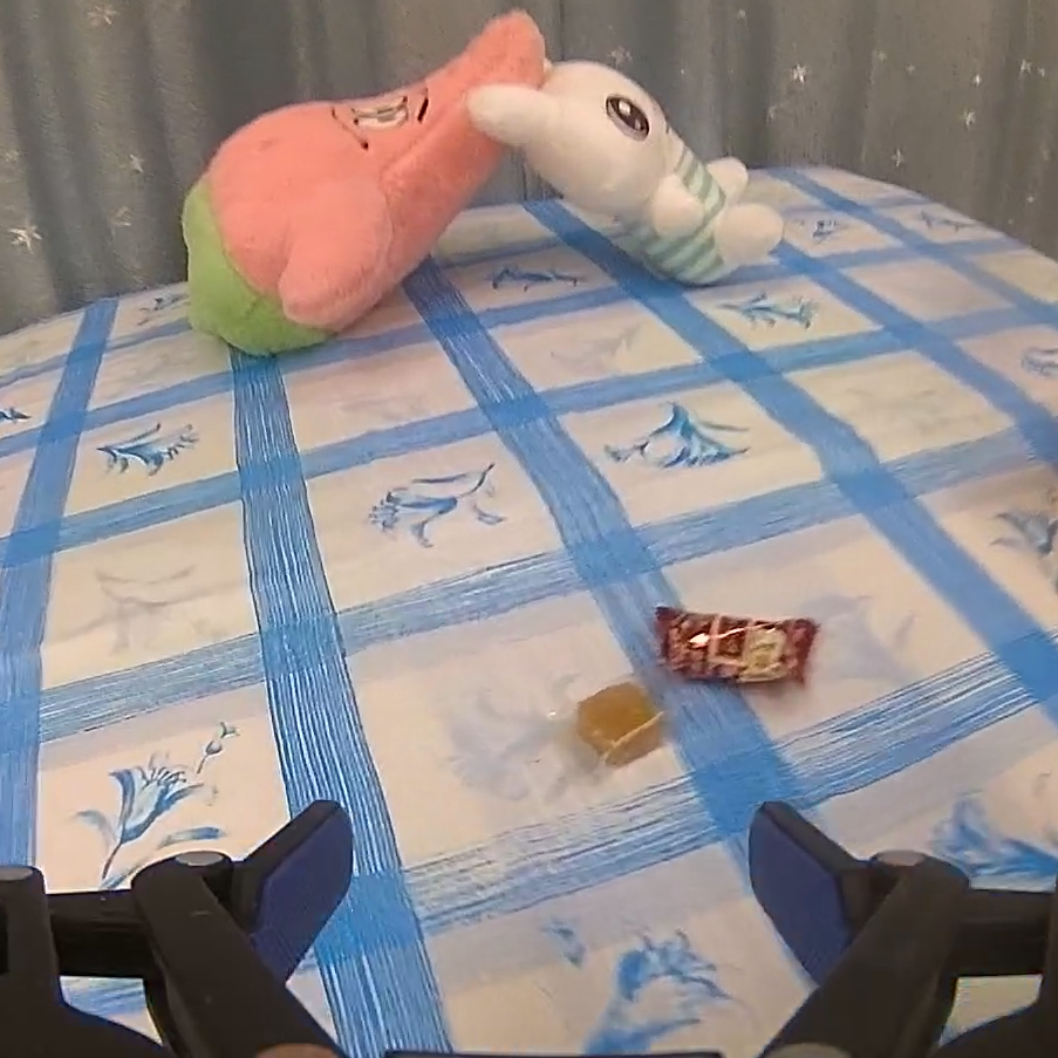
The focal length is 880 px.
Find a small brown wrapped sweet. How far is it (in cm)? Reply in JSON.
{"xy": [619, 725], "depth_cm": 25.7}
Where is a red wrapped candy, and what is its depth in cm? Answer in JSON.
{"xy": [738, 646], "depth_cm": 27.2}
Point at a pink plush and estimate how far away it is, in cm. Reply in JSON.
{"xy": [343, 216], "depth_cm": 39.9}
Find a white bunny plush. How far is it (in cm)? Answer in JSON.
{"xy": [648, 169], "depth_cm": 43.6}
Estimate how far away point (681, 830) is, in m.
0.241
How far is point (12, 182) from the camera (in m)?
0.518
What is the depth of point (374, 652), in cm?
29.6
